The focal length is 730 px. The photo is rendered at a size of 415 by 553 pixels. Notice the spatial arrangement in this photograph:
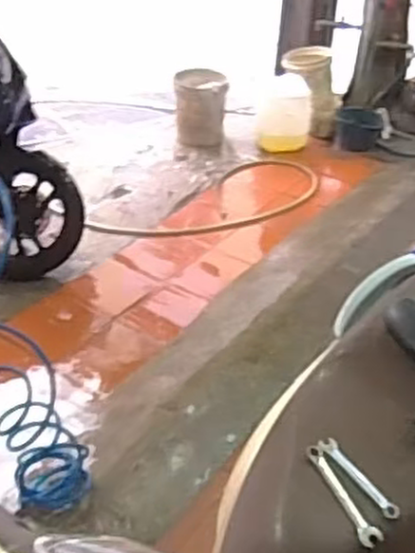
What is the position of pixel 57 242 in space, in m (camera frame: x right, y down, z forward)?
(-0.569, -0.133, 2.795)

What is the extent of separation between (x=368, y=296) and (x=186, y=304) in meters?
1.559

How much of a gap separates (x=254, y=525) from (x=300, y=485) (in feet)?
0.286

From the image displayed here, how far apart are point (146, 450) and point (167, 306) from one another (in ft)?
2.874

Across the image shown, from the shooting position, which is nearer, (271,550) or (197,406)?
(271,550)

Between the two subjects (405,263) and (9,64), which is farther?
(9,64)

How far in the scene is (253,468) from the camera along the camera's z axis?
1.204 meters

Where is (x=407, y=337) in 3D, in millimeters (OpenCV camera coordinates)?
(334, 99, 1234)

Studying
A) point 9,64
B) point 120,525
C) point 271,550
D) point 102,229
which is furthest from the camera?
point 102,229

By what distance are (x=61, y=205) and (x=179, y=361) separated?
2.746ft

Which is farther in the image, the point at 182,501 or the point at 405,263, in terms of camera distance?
the point at 182,501

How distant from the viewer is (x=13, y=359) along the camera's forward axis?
2535 mm

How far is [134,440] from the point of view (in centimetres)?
210.0

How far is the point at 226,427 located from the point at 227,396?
106 mm

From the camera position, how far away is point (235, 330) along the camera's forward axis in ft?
8.152

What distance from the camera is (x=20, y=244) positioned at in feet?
9.204

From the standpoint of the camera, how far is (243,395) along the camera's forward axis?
2.338 meters

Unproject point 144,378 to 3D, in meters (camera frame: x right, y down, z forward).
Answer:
(-0.190, 0.307, 2.285)

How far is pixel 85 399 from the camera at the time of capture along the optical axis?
2334 millimetres

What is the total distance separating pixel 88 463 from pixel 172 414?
314 millimetres

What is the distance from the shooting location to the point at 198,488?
6.860ft

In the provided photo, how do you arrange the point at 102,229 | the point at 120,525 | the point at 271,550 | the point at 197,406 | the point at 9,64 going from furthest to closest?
the point at 102,229 → the point at 9,64 → the point at 197,406 → the point at 120,525 → the point at 271,550

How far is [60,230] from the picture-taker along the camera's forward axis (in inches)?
110.37
